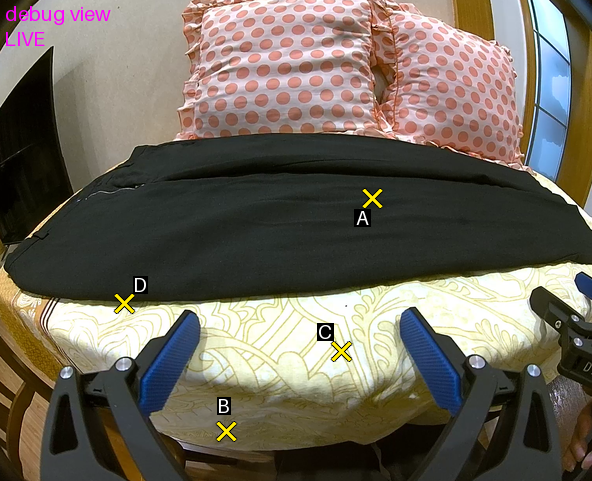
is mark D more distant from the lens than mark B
Yes.
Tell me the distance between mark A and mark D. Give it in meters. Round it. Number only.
0.22
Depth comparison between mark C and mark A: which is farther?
mark A
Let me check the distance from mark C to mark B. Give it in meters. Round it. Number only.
0.09
